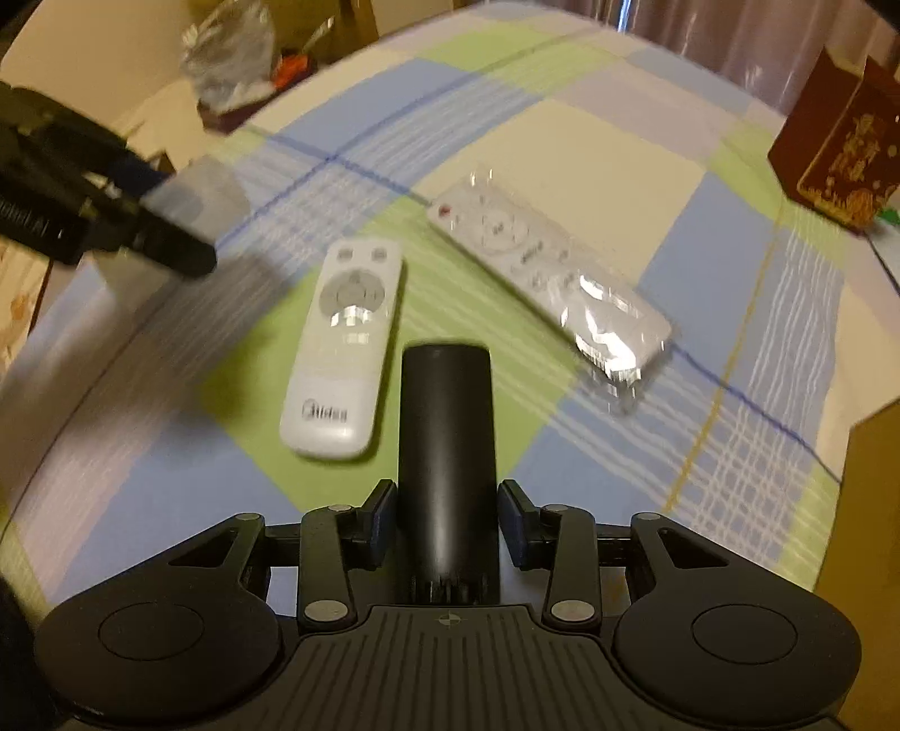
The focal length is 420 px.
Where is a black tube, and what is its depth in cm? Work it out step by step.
Location: (448, 465)
Endpoints: (399, 475), (496, 472)
Size in pixels = sqrt((496 - 399)^2 + (475 - 472)^2) = 97 px
Actual size ≈ 3.3 cm
Depth = focal length * actual size / size in pixels = 420 * 3.3 / 97 = 14.3 cm
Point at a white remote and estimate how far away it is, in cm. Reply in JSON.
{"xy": [336, 379], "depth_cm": 16.9}
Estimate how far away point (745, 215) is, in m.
0.229
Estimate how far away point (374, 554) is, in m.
0.095
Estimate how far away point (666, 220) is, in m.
0.224
